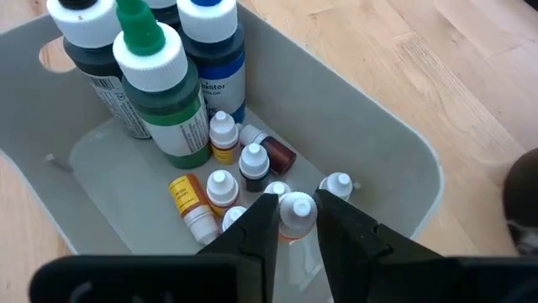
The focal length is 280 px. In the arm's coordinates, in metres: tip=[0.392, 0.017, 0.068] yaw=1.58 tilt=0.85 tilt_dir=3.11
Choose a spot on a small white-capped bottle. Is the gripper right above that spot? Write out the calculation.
Small white-capped bottle: at (296, 209)
Going straight down, the gripper lands at: (297, 197)
Gap right in the image: about -0.001 m
Gap up in the image: about -0.007 m
Image right, in the arm's axes = (cos(yaw), sin(yaw)) = (cos(1.58), sin(1.58)) = (-0.009, 1.000)
Image up, in the arm's axes = (-sin(yaw), cos(yaw)) = (-1.000, -0.009)
Move = gap right * image right + gap up * image up = -0.001 * (-0.009, 1.000) + (-0.007) * (-1.000, -0.009) = (0.007, -0.001) m
New position = tip + move = (0.392, 0.017) + (0.007, -0.001) = (0.399, 0.016) m
Length of the move = sqrt(0.007^2 + (-0.001)^2) = 0.007 m
Lined up (within 0.02 m)? 0.007 < 0.02, so yes
